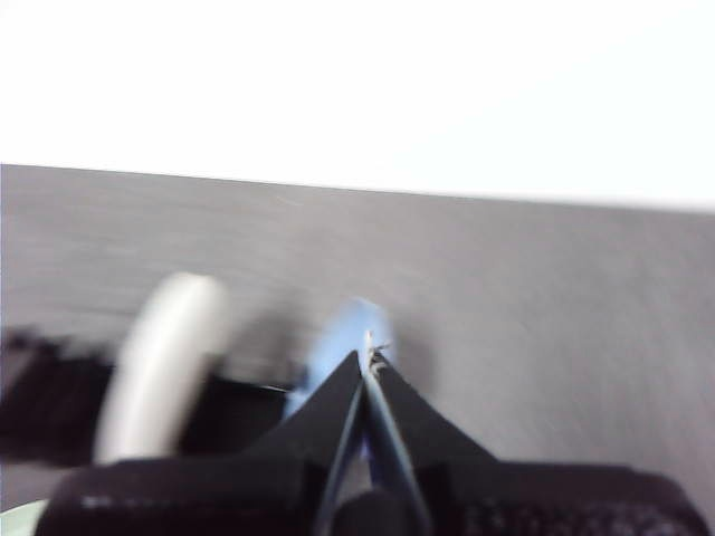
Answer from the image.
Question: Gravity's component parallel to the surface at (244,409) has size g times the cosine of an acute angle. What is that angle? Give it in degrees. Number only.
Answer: 87

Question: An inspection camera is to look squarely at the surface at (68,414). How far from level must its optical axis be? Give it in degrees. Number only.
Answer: 5

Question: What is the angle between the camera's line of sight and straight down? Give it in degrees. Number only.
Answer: 44

